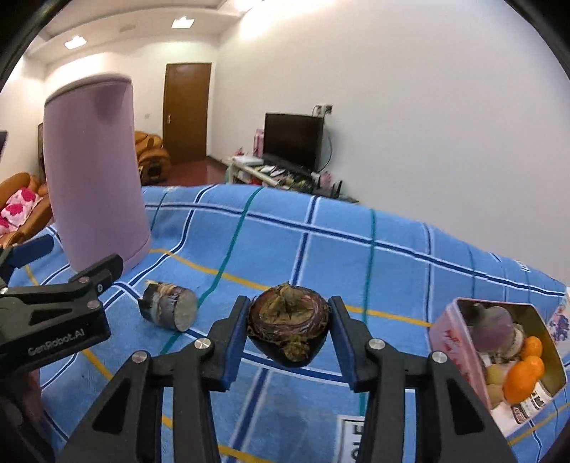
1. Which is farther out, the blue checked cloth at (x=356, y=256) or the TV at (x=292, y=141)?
The TV is deeper.
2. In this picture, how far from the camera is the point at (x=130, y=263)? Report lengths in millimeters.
Estimated at 214 millimeters.
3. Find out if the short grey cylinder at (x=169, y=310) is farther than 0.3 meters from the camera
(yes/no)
no
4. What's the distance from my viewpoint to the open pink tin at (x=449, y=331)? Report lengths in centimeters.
The open pink tin at (x=449, y=331) sits about 14.9 centimeters away.
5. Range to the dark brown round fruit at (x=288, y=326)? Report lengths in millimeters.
About 95 millimeters from the camera.
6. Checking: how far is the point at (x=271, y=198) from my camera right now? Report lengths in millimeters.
The camera is 275 millimeters from the point at (x=271, y=198).
